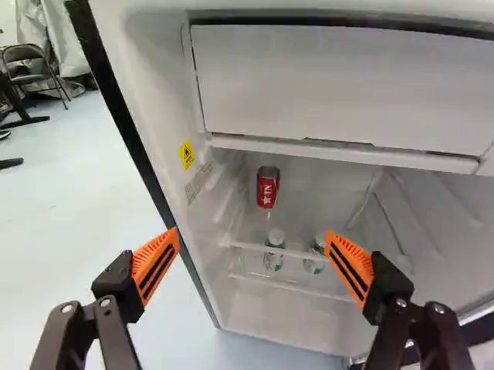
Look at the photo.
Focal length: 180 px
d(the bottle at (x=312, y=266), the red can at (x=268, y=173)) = 28.8 centimeters
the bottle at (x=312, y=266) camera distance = 50.8 centimeters
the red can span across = 5.1 centimeters
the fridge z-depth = 18.2 centimeters
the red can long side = 11.1 centimeters
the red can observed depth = 44.0 centimeters
